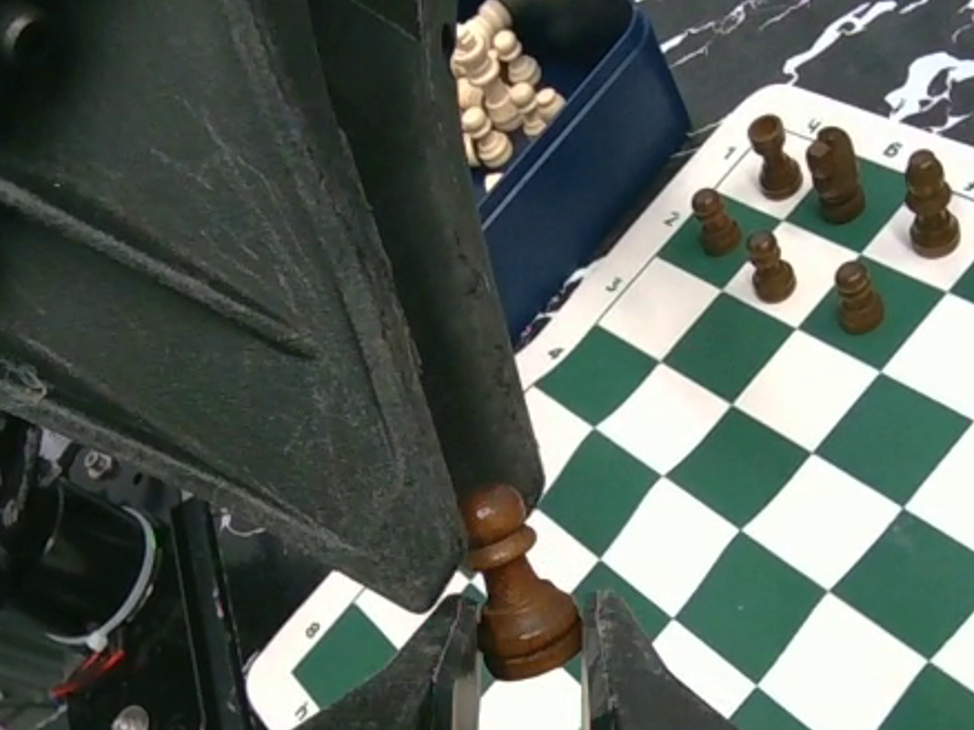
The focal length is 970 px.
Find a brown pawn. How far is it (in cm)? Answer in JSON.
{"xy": [529, 631], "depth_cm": 13.6}
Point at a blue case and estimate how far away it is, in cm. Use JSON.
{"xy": [582, 171], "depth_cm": 38.3}
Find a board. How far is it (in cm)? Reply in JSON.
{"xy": [915, 582], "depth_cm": 29.3}
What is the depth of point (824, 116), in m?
0.388
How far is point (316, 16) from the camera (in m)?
0.116
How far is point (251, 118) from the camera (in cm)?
11.1
